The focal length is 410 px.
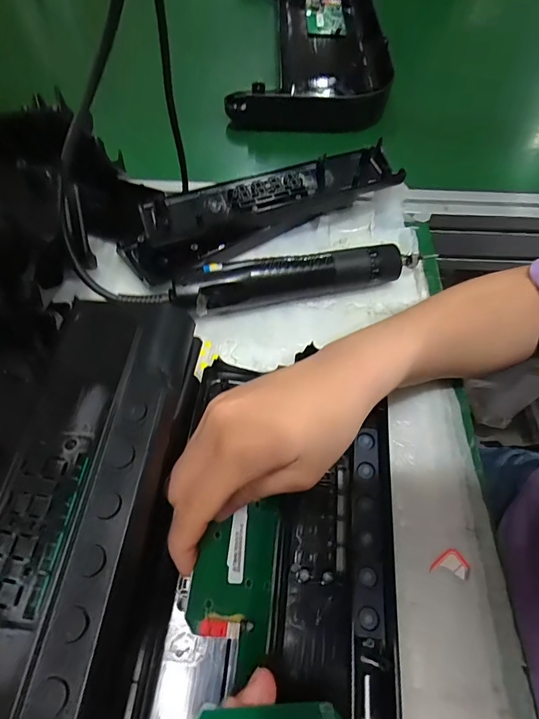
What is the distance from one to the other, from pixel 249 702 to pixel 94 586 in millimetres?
77

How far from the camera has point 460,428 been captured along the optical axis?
306 millimetres

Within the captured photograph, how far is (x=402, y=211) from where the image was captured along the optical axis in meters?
0.43

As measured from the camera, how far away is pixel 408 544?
259 mm

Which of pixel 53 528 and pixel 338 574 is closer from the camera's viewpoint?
pixel 53 528

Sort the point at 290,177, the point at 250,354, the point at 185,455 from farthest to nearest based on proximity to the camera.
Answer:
the point at 290,177 > the point at 250,354 > the point at 185,455

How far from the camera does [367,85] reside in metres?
0.61

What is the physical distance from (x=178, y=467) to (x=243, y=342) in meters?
0.14

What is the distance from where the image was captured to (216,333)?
0.34 metres

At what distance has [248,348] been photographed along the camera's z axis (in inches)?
13.11

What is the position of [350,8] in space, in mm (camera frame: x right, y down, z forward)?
(137, -589, 709)

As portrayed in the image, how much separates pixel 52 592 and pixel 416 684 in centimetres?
19.9

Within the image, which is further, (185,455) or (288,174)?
(288,174)

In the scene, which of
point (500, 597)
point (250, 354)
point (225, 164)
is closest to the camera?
point (500, 597)

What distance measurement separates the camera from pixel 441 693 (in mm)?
218

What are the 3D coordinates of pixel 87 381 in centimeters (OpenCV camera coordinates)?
(-9.0, 1.1, 20.7)

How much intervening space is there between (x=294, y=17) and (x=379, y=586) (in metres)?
0.83

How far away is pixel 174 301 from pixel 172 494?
16.4 centimetres

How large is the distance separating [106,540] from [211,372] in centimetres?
16.3

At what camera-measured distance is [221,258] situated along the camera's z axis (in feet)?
1.27

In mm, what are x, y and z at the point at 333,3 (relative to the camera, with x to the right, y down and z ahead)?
(108, -594, 707)

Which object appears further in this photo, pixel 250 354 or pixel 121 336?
pixel 250 354

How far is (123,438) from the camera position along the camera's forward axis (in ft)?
0.62
